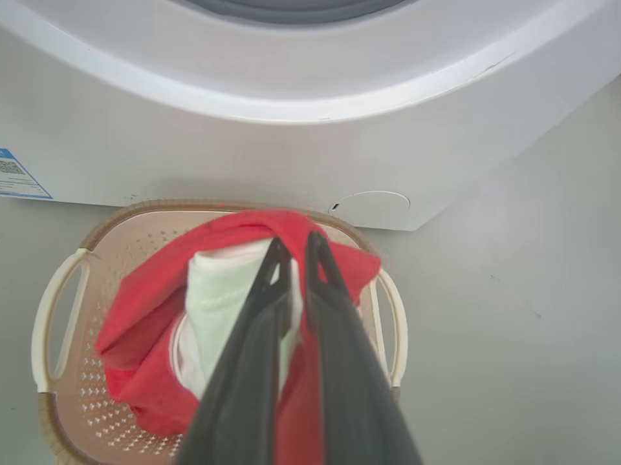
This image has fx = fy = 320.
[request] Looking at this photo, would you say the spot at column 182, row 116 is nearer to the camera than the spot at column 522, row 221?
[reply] yes
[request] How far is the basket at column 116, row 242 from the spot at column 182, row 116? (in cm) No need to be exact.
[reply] 15 centimetres
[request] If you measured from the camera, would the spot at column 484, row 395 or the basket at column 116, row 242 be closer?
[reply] the basket at column 116, row 242
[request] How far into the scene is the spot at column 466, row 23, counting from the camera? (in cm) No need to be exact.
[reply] 24 centimetres
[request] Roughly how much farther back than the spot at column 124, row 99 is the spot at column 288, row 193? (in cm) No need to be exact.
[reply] 15 centimetres
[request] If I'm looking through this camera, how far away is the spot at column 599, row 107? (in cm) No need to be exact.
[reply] 93 centimetres
